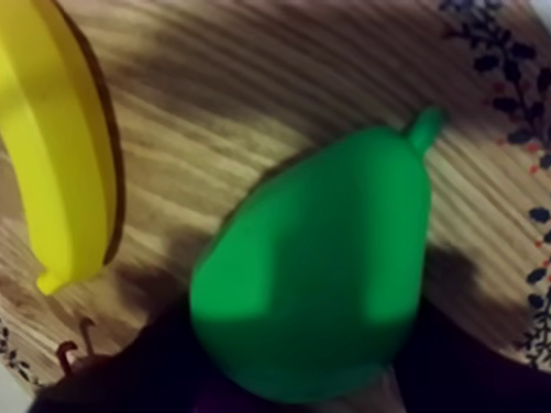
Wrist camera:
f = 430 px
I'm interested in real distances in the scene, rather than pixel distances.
[request] What's the length of the vector from point [432, 160] to point [526, 52]?
[reply] 50mm
[request] What's the length of the vector from point [4, 43] to point [151, 151]?
[reply] 74mm
[request] What's the length of the vector from point [128, 109] to point [160, 79]?
[reply] 20mm
[request] Is point [151, 151] located more distant from the camera compared to point [526, 52]? True or false?
[reply] True
[request] Is point [4, 43] or is point [160, 79] the farther one from the camera?
[reply] Point [160, 79]
[request] point [432, 160] or point [87, 289] nearer to camera
[reply] Point [432, 160]
